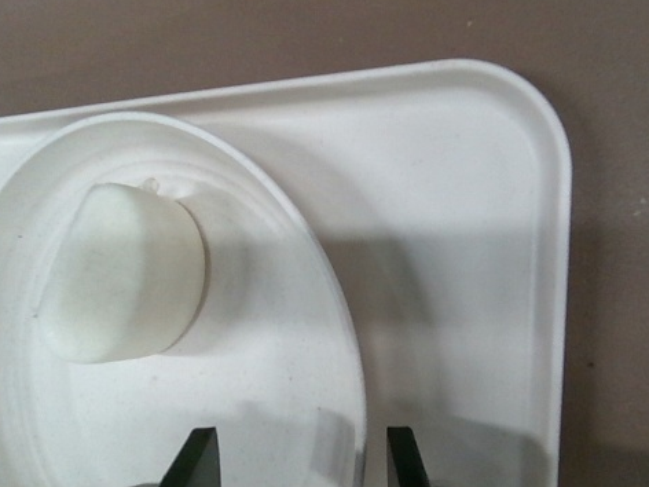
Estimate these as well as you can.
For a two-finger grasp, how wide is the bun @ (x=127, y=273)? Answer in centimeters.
~5.3 cm
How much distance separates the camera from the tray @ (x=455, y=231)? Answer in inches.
~6.6 in
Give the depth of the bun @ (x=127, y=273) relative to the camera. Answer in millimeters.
~171 mm
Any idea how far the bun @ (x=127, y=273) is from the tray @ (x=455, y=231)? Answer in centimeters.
~10.5 cm
